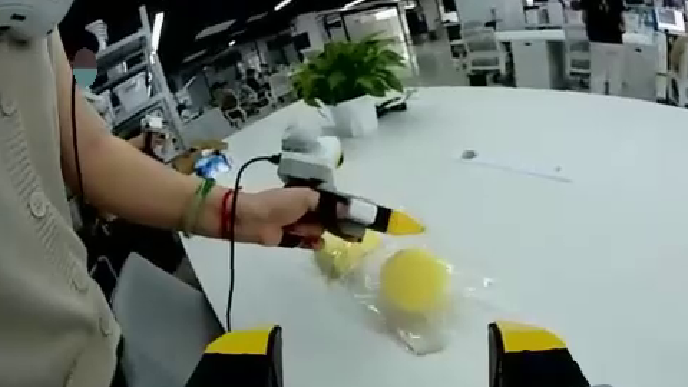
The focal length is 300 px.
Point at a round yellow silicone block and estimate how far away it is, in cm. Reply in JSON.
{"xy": [413, 275], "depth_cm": 33.7}
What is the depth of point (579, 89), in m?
2.56
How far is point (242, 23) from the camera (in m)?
4.81
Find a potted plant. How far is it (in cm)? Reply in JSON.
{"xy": [351, 72], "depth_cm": 86.0}
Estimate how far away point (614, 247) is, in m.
0.33
